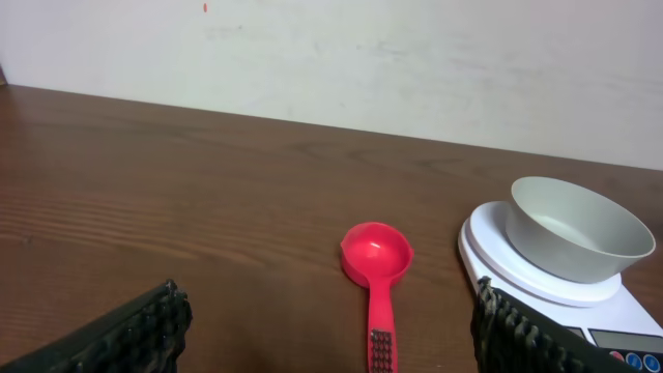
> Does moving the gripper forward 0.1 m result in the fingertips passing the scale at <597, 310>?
Nope
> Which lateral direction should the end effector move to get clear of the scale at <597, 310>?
Left
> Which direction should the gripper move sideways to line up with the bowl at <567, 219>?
Right
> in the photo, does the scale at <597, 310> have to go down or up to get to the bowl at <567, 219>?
Up
